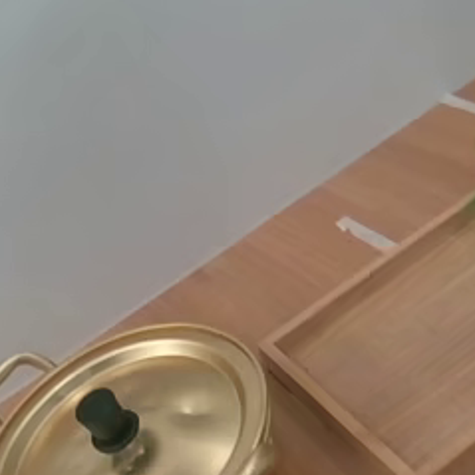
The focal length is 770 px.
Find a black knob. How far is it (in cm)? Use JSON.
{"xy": [112, 426], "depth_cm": 39.4}
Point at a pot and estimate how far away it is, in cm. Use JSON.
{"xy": [156, 410], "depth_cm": 41.6}
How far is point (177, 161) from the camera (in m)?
0.581
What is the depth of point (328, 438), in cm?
45.9
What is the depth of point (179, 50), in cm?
54.2
